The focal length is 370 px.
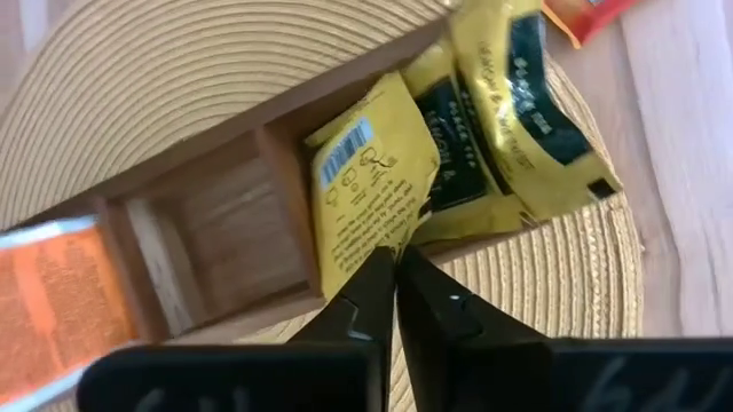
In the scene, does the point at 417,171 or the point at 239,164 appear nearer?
the point at 417,171

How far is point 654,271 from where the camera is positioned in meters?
0.163

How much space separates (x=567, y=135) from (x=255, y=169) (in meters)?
0.142

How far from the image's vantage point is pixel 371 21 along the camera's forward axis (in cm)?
18.3

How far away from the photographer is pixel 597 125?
16.5 cm

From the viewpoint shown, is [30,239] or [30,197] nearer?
[30,239]

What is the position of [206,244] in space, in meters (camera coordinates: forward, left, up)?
(0.192, 0.081, -0.021)

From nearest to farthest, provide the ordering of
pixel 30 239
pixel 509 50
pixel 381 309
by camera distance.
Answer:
pixel 381 309 → pixel 509 50 → pixel 30 239

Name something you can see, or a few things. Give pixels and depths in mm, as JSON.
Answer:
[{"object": "yellow sachet", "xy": [369, 188], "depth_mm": 126}]

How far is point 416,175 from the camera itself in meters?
0.115

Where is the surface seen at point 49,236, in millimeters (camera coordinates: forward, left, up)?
(153, 131, -13)

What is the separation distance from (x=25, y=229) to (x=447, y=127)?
17.2 centimetres

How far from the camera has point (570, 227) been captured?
0.169 m

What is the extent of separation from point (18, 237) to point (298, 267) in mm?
113

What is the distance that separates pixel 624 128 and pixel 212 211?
7.79 inches

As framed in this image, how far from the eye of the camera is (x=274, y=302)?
0.537 ft

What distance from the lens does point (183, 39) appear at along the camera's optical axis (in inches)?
7.94

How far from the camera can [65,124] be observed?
0.217 m
